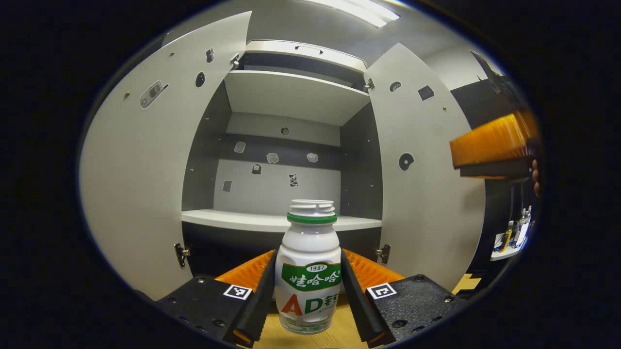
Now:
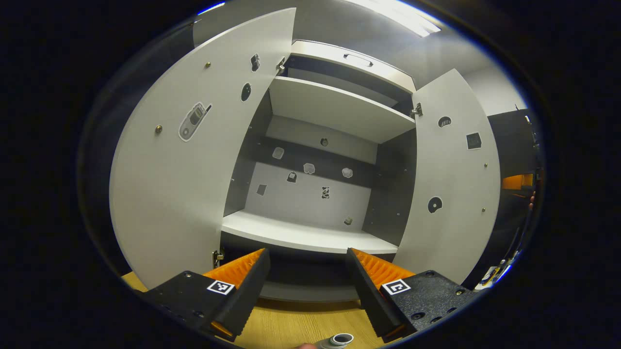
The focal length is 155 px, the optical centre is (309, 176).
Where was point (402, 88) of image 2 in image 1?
[353, 70]
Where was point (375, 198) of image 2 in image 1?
[346, 179]
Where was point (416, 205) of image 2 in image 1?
[386, 168]
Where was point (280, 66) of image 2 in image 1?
[234, 61]
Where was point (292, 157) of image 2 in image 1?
[254, 150]
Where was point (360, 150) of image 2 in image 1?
[322, 135]
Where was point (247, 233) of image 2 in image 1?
[211, 221]
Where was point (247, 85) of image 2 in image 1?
[201, 74]
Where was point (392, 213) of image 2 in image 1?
[366, 187]
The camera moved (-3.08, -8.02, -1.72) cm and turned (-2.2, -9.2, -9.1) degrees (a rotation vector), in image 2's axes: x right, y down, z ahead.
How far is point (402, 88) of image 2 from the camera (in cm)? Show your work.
Same point in image 1: (353, 70)
Lens distortion: too large to triangulate
Depth ≈ 40.8 cm
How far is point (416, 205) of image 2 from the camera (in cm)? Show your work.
Same point in image 1: (386, 168)
Lens distortion: too large to triangulate
Depth ≈ 33.4 cm
